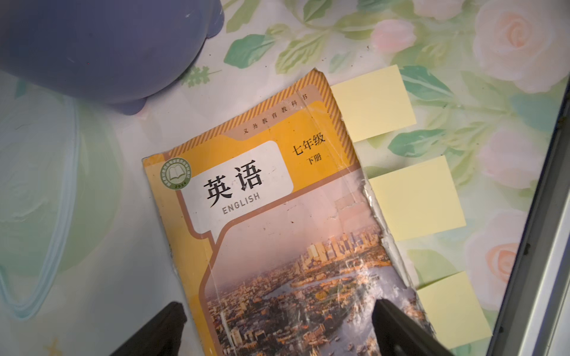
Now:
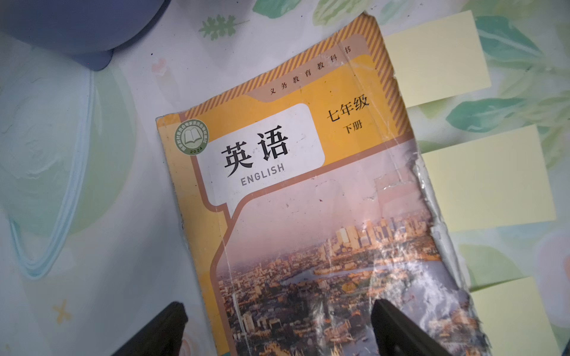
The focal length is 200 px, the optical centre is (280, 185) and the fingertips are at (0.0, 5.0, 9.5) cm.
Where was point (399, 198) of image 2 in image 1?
[355, 216]
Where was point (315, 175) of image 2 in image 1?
[286, 201]
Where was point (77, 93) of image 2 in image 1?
[63, 138]
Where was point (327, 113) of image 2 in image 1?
[292, 148]
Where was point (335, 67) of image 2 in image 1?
[295, 110]
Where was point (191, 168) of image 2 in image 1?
[177, 202]
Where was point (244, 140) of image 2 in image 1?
[223, 174]
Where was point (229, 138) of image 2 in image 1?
[210, 173]
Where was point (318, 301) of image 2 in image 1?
[296, 310]
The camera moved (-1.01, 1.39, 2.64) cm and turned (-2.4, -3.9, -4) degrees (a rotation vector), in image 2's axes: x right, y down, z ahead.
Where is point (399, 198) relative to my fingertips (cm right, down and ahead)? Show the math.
Match in image 1: (355, 216)
Lens distortion: small
Without the rotation = (355, 216) rotated by (2.4, 3.9, 4) degrees = (368, 214)
Disparity in x = 368 - 399 = -31 px
Pixels from centre = 368 - 280 = 88 px
Depth = (focal length × move right - pixels from centre × move ahead) / disparity = (200 × (-1.01) - 88 × 2.64) / (-31) = (-202 - 232.32) / (-31) = -434.32 / (-31) = 14.0 cm
Right of the camera = (x - centre x) × depth / focal length = (399 - 280) × 14.0 / 200 = 8.3 cm
Down from the camera = (y - centre y) × depth / focal length = (198 - 185) × 14.0 / 200 = 0.9 cm
Offset = (right, down, depth) - fingertips = (8.3, 0.9, 14.0) - (0.0, 5.0, 9.5) = (8.3, -4.1, 4.5) cm
Between the fingers? no
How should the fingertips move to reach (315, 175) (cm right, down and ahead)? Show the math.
Match in image 1: (286, 201)
Lens distortion: small, but non-square pixels can throw off triangulation
Depth by eye ≈ 15.5 cm
Right of the camera = (x - centre x) × depth / focal length = (315 - 280) × 15.5 / 200 = 2.7 cm
Down from the camera = (y - centre y) × depth / focal length = (175 - 185) × 15.5 / 200 = -0.8 cm
Offset = (right, down, depth) - fingertips = (2.7, -0.8, 15.5) - (0.0, 5.0, 9.5) = (2.7, -5.8, 6.0) cm
Between the fingers? no
